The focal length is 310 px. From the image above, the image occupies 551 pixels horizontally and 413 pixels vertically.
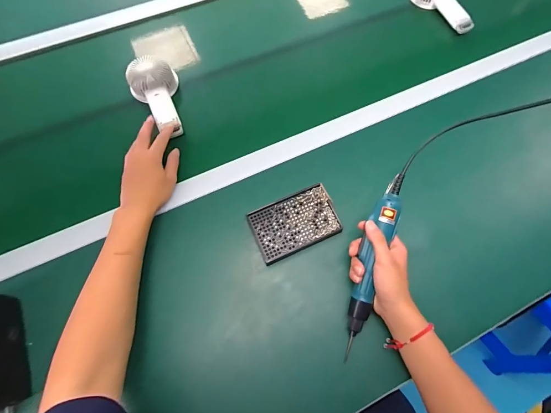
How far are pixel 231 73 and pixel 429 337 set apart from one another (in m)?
0.707

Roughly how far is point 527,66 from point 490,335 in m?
0.859

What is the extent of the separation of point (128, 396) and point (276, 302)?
0.229 m

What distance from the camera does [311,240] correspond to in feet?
1.639

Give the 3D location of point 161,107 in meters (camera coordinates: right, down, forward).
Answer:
(-0.209, -0.183, 0.599)

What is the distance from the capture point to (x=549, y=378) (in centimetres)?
98.1

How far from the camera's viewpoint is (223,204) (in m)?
0.547

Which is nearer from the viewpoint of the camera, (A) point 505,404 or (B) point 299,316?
(B) point 299,316

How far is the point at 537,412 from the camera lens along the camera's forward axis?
991 millimetres

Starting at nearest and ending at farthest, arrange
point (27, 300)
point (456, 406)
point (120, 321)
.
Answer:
point (456, 406) < point (120, 321) < point (27, 300)

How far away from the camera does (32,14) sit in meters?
0.917

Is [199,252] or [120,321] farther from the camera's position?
[199,252]

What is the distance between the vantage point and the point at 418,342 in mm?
404

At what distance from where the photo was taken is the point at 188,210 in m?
0.536

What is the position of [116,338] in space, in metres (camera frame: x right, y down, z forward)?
(-0.198, 0.165, 0.411)

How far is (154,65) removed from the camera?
61.6 cm

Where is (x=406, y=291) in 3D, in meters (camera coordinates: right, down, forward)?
(0.179, 0.116, 0.410)

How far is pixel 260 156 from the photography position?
0.583m

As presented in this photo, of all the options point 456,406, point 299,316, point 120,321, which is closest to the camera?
point 456,406

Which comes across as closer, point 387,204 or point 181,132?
point 387,204

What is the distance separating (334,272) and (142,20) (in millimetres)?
711

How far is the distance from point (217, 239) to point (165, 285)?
104mm

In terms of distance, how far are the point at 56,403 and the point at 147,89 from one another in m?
0.496
